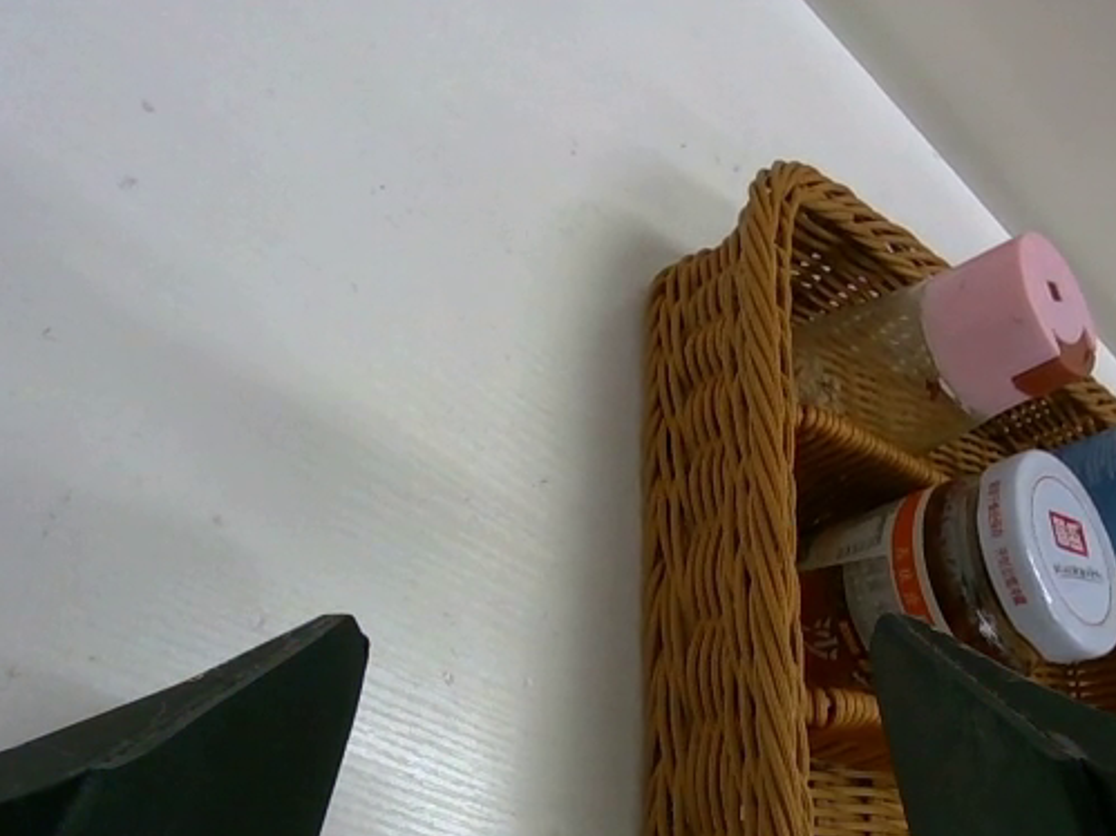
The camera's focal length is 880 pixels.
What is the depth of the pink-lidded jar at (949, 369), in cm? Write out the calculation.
Physical span: about 4.8 cm
Opposite edges: (916, 284), (972, 427)
Apparent span = sqrt((972 - 916)^2 + (427 - 284)^2) = 154 px
Distance from the camera = focal length * physical span / apparent span = 880 * 4.8 / 154 = 27.4 cm
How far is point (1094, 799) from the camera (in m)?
0.08
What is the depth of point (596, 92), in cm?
33.6
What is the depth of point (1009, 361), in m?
0.25
